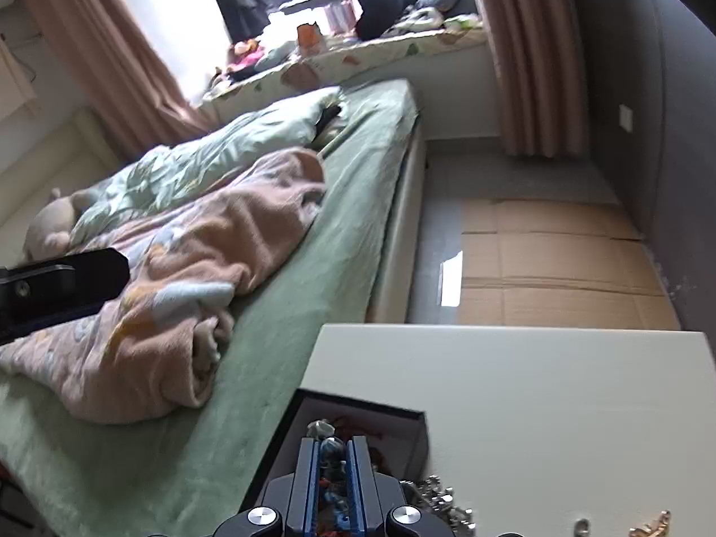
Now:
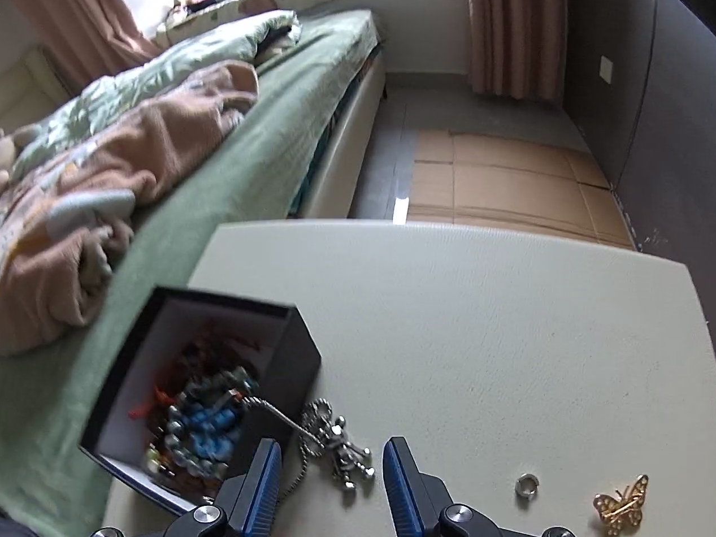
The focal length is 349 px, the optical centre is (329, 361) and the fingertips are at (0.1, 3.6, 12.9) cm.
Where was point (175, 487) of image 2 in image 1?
out of view
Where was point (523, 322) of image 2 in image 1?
[575, 403]
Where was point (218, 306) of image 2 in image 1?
[352, 407]
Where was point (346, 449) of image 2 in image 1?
[454, 511]
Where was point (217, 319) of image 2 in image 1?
[348, 416]
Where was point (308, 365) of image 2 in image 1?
[424, 451]
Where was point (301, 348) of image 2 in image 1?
[423, 440]
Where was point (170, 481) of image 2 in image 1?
out of view
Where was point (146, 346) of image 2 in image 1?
[287, 437]
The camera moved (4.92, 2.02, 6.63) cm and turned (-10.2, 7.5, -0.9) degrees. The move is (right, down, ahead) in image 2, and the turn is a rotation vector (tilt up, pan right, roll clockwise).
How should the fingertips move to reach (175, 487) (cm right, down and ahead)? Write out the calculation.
Match in image 1: out of view, so can't triangulate
Depth by eye: about 17.6 cm
Right of the camera: about -8.8 cm
Down from the camera: about 7.2 cm
From the fingertips = (right, down, depth) - fingertips = (-8.8, 7.2, 17.6) - (0.1, 3.6, 12.9) = (-8.9, 3.6, 4.7) cm
Between the fingers? no
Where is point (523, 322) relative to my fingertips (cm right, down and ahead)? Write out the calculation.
Match in image 1: (575, 403)
Lens distortion: too large to triangulate
Depth by eye: about 19.7 cm
Right of the camera: about 12.3 cm
Down from the camera: about -2.5 cm
From the fingertips = (right, down, depth) - fingertips = (12.3, -2.5, 19.7) - (0.1, 3.6, 12.9) = (12.2, -6.1, 6.8) cm
Between the fingers? no
